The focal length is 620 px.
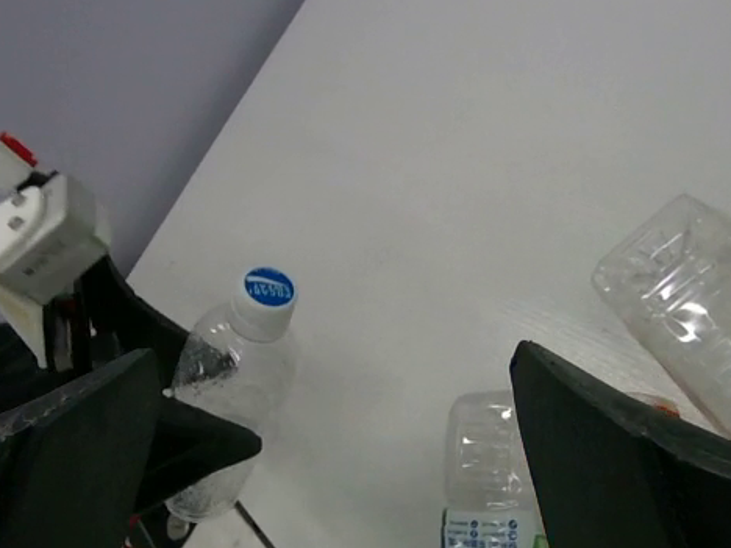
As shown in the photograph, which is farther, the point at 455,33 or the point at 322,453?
the point at 455,33

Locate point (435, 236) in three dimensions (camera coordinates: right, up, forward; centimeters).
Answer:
(5.7, 3.1, 51.1)

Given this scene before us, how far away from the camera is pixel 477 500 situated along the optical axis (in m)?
0.34

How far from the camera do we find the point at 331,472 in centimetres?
47.8

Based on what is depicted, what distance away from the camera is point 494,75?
0.55 metres

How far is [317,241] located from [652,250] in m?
0.33

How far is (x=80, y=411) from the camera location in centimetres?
10.4

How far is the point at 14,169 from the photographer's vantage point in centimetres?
25.1

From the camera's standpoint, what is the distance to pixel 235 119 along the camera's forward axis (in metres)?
0.78

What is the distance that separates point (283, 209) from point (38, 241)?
0.43 meters

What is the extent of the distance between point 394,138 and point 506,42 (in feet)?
0.43

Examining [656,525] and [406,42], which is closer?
[656,525]

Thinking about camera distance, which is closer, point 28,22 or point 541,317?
point 541,317

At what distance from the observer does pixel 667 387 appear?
36.1cm

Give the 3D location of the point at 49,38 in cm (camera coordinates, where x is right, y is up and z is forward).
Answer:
(-34.0, 25.4, 65.5)

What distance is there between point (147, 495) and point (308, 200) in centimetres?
37.8

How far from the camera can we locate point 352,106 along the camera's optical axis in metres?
0.65

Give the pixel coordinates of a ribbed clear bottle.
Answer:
[730,313]
